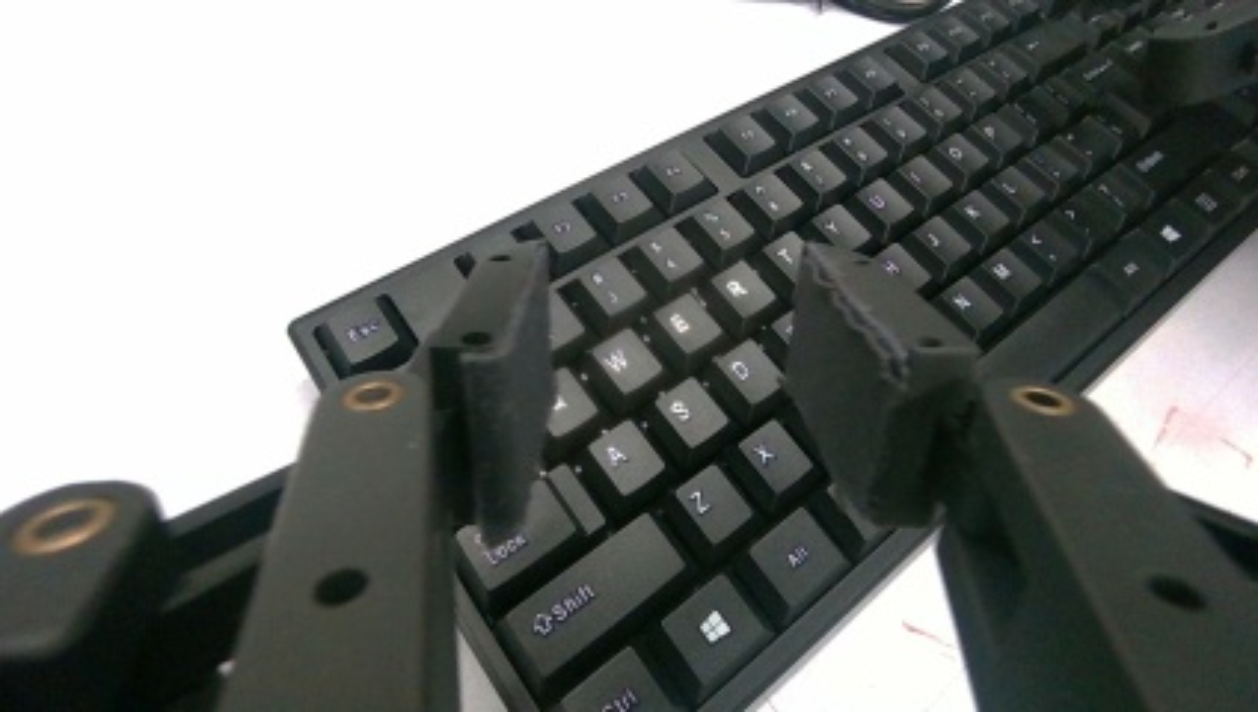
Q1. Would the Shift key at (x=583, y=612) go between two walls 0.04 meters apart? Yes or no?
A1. Yes

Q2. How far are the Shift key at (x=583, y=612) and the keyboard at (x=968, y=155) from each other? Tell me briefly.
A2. Looks like 0.177 meters.

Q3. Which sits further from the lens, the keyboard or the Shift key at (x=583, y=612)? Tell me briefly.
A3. It would be the keyboard.

